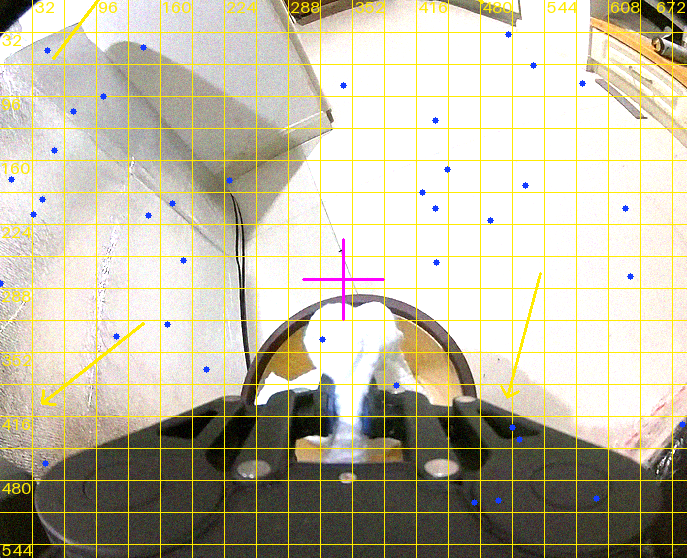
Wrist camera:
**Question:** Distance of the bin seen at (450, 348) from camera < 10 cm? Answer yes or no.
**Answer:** no

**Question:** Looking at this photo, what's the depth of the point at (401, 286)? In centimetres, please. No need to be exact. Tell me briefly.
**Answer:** Close to 62 cm.

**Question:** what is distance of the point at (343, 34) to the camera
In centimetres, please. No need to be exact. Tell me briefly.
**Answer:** Roughly 137 cm from the viewpoint.

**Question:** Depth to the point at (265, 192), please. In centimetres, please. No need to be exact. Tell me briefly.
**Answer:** Close to 86 cm.

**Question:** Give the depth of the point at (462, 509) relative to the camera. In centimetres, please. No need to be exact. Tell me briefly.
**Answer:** I'd estimate 4 cm.

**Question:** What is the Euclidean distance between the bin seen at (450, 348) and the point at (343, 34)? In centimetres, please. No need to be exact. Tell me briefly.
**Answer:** About 190 cm.

